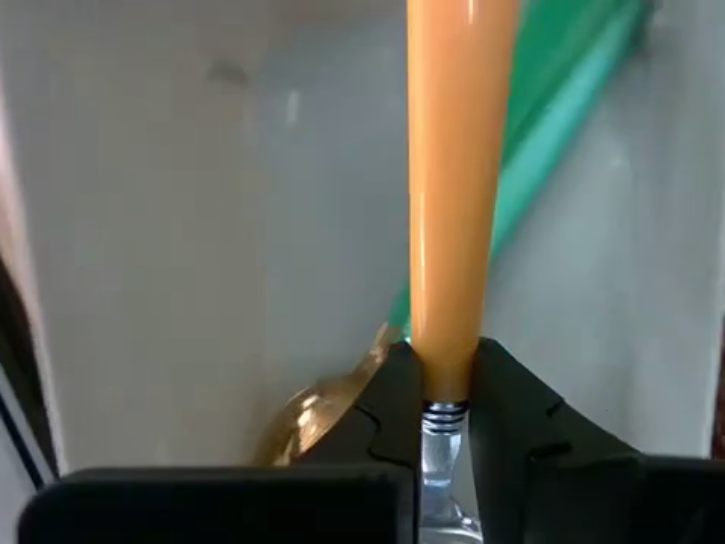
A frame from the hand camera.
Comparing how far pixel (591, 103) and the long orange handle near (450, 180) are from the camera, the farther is pixel (591, 103).
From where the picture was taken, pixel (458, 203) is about 0.078 m away.
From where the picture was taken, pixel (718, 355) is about 0.122 m away.
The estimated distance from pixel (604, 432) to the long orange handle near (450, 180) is 0.043 m.
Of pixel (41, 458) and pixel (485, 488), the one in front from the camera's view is pixel (485, 488).
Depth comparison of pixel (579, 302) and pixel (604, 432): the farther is pixel (579, 302).
